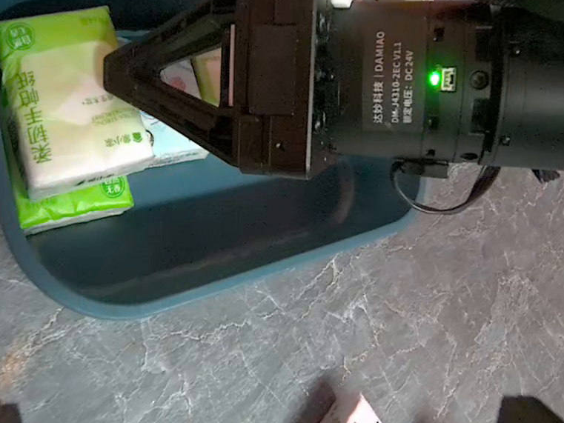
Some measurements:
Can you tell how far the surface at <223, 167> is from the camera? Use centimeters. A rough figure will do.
The surface at <223, 167> sits about 31 centimeters away.
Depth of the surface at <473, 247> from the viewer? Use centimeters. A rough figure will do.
43 centimeters.
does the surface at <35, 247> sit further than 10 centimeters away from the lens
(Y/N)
Y
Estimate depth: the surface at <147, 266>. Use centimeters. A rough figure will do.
It's roughly 27 centimeters from the lens.
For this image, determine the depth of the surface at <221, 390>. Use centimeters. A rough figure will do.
The depth is 28 centimeters.
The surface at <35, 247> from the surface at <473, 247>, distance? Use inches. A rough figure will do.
roughly 13 inches
